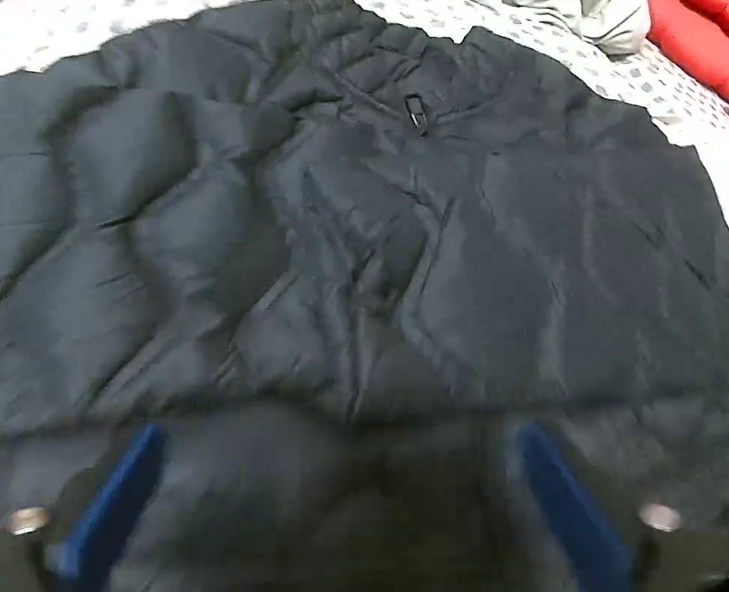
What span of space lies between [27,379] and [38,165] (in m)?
0.110

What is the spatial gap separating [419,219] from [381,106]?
0.092 metres

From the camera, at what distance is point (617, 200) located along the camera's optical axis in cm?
30.4

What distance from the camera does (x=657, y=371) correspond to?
0.832ft

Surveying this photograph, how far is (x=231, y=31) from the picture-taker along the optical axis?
0.257 metres

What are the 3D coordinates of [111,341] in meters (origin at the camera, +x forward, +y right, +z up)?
(0.175, -0.107, -0.019)

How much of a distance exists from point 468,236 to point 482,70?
16.9 centimetres

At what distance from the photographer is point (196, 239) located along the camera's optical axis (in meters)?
0.204

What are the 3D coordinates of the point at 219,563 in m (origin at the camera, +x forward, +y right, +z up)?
(0.154, -0.057, -0.106)

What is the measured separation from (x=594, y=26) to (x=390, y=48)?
0.425m

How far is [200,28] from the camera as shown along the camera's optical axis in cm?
25.2

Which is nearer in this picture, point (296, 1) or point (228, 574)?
point (228, 574)

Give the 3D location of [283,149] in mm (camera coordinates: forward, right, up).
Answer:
(241, -43, 80)

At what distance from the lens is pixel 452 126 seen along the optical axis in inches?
11.64

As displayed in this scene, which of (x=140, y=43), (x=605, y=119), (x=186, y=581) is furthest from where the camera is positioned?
(x=605, y=119)

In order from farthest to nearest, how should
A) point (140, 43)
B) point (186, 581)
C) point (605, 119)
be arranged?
point (605, 119) → point (140, 43) → point (186, 581)

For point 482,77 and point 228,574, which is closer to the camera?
point 228,574

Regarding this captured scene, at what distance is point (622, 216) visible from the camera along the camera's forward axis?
298 millimetres

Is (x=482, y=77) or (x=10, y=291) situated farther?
(x=482, y=77)

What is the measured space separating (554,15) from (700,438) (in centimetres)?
53.2

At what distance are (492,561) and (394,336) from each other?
0.116 metres

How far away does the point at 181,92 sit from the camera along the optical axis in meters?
0.235

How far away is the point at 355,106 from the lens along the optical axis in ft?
0.903
